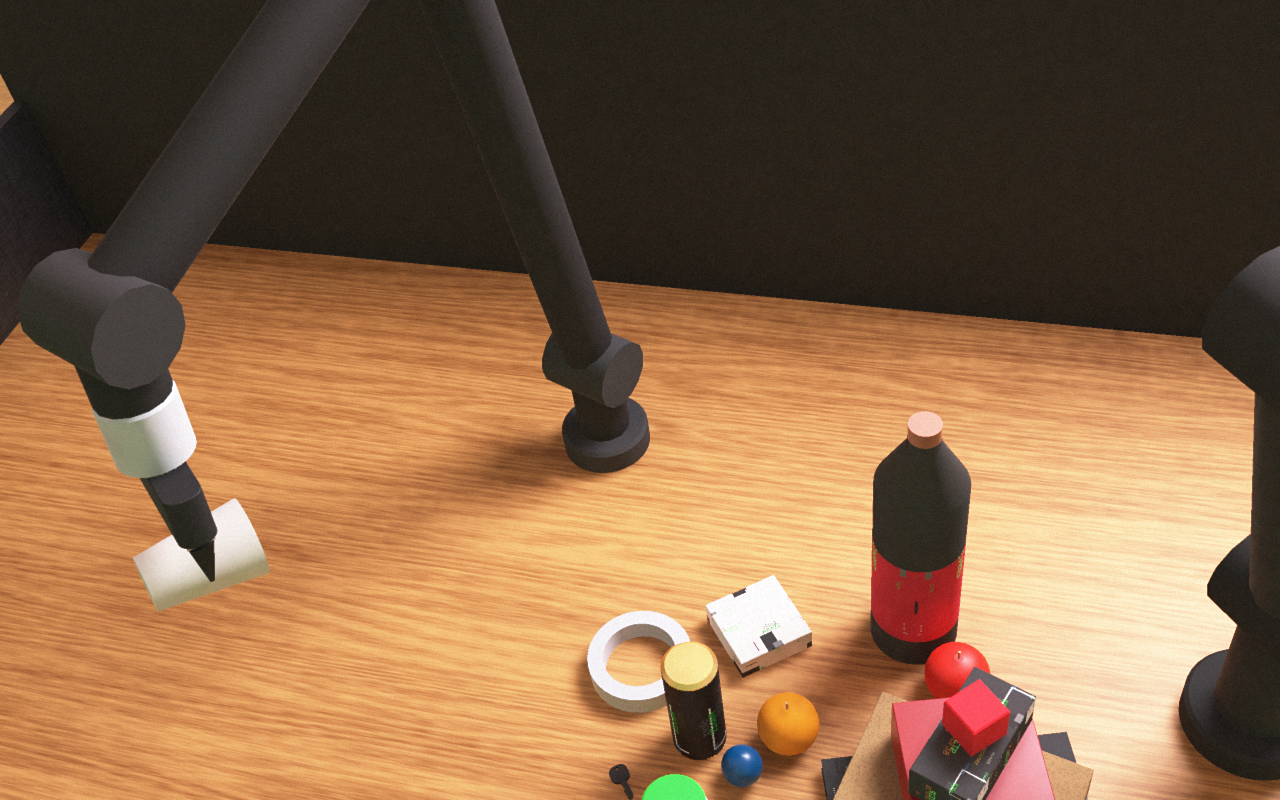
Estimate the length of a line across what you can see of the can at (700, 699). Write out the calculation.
Actual size ≈ 5.1 cm
Opposite edges: (667, 704), (721, 697)
Size in pixels = √((721 − 667)² + (704 − 697)²) = 54 px
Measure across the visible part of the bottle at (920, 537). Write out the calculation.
Actual size ≈ 8.4 cm
Opposite edges: (872, 536), (965, 539)
Size in pixels = √((965 − 872)² + (539 − 536)²) = 93 px
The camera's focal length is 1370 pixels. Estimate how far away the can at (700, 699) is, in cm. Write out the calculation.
Distance = focal length × actual size / size in pixels = 1370 × 5.1 / 54 = 129.4 cm
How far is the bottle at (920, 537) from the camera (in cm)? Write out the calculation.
Distance = focal length × actual size / size in pixels = 1370 × 8.4 / 93 = 123.7 cm
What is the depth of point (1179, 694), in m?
1.327
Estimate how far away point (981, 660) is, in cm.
131.9
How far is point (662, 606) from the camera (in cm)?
146.6
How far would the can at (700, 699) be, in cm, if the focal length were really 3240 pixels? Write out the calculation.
Distance = focal length × actual size / size in pixels = 3240 × 5.1 / 54 = 306.0 cm
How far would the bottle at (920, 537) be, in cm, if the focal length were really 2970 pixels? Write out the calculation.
Distance = focal length × actual size / size in pixels = 2970 × 8.4 / 93 = 268.3 cm
